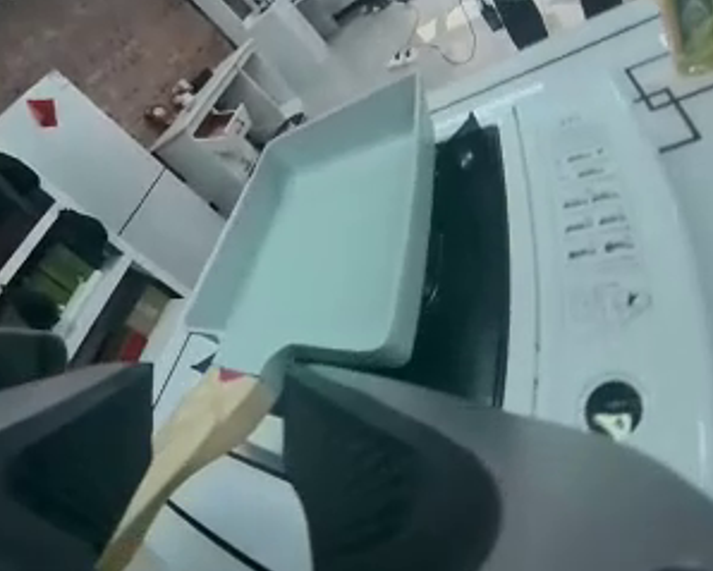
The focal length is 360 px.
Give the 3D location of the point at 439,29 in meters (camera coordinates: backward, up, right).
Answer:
(-2.112, 1.616, 0.663)

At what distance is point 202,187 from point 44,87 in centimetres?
130.9

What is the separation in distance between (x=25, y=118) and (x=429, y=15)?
8.979 ft

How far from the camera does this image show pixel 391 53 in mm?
2301

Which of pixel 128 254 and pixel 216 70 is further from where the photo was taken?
pixel 216 70

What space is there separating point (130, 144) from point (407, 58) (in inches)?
70.94

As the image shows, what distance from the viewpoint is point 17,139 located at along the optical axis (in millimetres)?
1024

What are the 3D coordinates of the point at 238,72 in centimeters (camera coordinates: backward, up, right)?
(-224.2, 155.3, -79.0)

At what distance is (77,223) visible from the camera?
124.7cm

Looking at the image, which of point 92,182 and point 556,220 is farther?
point 92,182

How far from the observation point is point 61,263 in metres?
1.384

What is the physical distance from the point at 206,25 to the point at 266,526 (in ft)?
12.278

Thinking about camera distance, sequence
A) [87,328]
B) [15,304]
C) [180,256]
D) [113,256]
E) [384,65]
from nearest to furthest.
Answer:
1. [15,304]
2. [87,328]
3. [113,256]
4. [180,256]
5. [384,65]

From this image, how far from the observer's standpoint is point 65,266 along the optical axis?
140.7cm

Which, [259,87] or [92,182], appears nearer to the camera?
[92,182]

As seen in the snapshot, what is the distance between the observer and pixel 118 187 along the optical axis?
1473 mm

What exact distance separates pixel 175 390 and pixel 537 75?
56.8 cm

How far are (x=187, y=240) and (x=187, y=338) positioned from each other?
154.8 cm

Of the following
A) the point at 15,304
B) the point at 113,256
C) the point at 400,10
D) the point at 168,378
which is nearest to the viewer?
the point at 168,378

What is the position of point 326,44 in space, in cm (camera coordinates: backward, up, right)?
(-313.3, 236.7, -15.3)

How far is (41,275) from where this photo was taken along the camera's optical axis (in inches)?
51.63

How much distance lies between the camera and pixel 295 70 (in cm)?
292.4

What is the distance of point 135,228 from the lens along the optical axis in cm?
156.5
